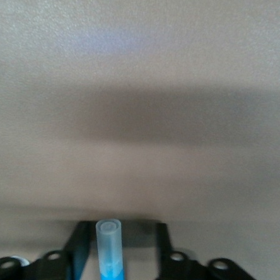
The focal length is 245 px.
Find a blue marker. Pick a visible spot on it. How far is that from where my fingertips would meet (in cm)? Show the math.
Where the fingertips would meet: at (124, 237), depth ≈ 16.4 cm
Blue marker: at (110, 274), depth ≈ 15.5 cm
Ahead = object depth - fingertip depth = 15.5 - 16.4 = -0.9 cm
Right of the fingertips ≈ -0.9 cm
Down from the fingertips ≈ 2.0 cm
Distance = √(ahead² + right² + down²) = √((-0.9)² + (-0.9)² + 2.0²) = 2.4 cm
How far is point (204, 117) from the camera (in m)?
0.136
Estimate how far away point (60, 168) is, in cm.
14.1
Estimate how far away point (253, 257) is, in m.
0.169
